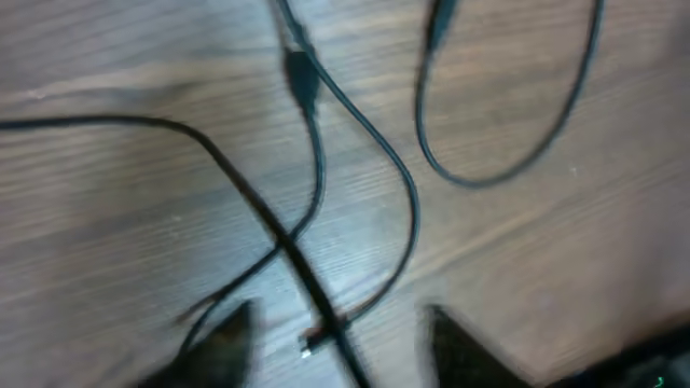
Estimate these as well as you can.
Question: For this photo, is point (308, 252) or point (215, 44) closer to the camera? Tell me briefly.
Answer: Point (215, 44) is closer.

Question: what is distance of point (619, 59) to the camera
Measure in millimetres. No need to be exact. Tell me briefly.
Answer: Its depth is about 248 mm.

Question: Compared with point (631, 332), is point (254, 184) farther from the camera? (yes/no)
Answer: No.

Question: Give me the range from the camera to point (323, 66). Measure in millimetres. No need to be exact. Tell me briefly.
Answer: Somewhere near 199 mm.

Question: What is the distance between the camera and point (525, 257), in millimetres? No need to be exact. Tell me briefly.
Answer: It's 287 mm away.

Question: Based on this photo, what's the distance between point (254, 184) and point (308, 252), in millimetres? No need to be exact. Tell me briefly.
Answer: It comes to 59 mm.

